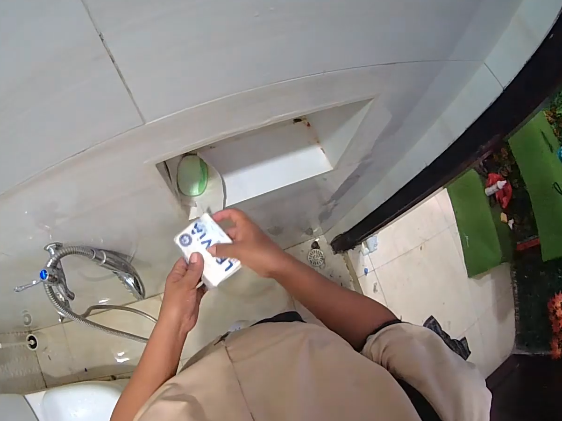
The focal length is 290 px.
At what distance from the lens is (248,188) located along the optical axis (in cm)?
54.8

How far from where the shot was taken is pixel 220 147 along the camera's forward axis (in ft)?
1.847

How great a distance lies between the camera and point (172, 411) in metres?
0.231

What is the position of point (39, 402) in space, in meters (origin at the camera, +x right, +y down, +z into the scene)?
(-0.967, 0.826, 0.674)

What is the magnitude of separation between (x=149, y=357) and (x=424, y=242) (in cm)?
156.7

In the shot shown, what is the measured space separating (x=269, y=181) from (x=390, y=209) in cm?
52.8

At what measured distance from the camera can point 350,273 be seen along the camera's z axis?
145.9 centimetres

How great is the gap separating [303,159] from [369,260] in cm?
100.7

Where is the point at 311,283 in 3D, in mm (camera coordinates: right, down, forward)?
(45, 101, 395)

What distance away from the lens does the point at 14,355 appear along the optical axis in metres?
0.918

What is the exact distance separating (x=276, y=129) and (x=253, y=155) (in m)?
0.076

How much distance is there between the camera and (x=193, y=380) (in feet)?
0.893

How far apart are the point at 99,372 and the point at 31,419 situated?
54.6cm

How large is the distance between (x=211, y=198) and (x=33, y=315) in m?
1.498

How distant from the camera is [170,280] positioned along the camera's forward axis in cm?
38.7

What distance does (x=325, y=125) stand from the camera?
0.590 m

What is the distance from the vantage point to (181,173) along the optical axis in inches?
20.15

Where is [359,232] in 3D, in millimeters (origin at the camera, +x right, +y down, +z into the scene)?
(341, 88, 1202)
